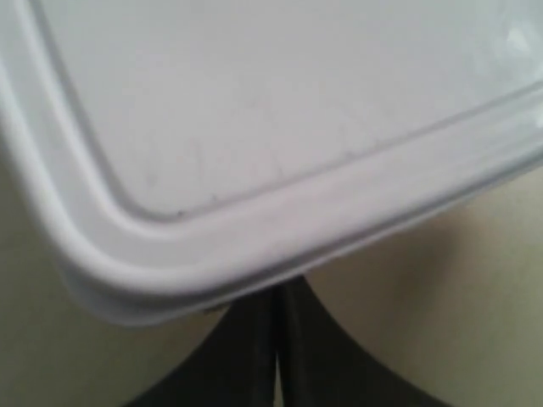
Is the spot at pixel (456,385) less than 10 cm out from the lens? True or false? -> false
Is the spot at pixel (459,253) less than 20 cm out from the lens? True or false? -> true
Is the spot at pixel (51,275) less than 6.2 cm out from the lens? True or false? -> false
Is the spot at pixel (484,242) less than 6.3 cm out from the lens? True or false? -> false
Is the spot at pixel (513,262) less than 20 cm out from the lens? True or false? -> true
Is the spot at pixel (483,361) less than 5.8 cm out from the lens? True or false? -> false
